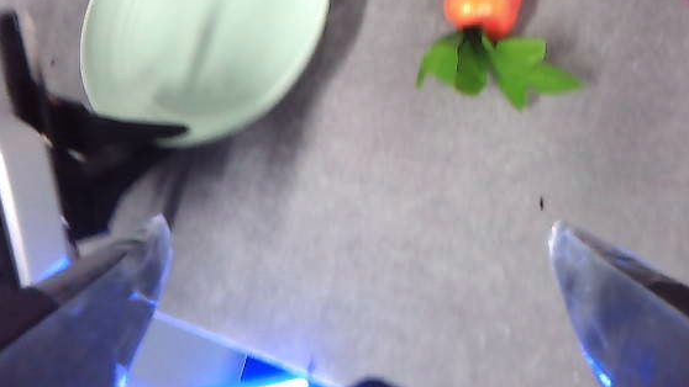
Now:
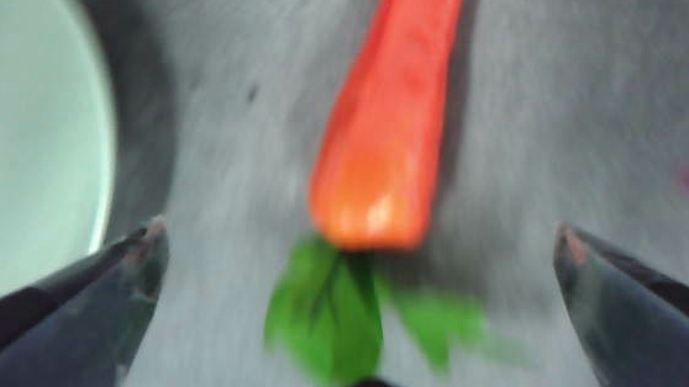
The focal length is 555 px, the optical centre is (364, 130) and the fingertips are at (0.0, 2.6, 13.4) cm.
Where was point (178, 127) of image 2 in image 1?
out of view
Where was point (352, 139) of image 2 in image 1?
out of view
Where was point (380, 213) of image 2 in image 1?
[485, 5]
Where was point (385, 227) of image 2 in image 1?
[488, 12]
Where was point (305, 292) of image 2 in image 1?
[440, 60]
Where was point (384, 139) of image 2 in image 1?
out of view
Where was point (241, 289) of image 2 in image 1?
[401, 79]
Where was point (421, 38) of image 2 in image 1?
out of view
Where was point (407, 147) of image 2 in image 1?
out of view
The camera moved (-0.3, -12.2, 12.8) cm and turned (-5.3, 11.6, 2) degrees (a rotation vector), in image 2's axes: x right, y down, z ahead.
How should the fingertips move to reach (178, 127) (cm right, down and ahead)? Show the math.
Same point in image 1: out of view, so can't triangulate
Depth ≈ 22.1 cm
Right of the camera = (x - centre x) · depth / focal length = (178 - 364) · 22.1 / 555 = -7.4 cm
Down from the camera = (y - centre y) · depth / focal length = (127 - 130) · 22.1 / 555 = -0.1 cm
Offset = (right, down, depth) - fingertips = (-7.4, -0.1, 22.1) - (0.0, 2.6, 13.4) = (-7.4, -2.7, 8.7) cm
Would closing now pinch that exact spot? no
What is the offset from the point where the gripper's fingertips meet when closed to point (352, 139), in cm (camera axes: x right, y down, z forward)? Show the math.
Same point in image 1: out of view, so can't triangulate
Depth ≈ 17.5 cm
Right of the camera = (x - centre x) · depth / focal length = (352 - 364) · 17.5 / 555 = -0.4 cm
Down from the camera = (y - centre y) · depth / focal length = (139 - 130) · 17.5 / 555 = 0.3 cm
Offset = (right, down, depth) - fingertips = (-0.4, 0.3, 17.5) - (0.0, 2.6, 13.4) = (-0.4, -2.3, 4.1) cm
Would closing now pinch that exact spot? no
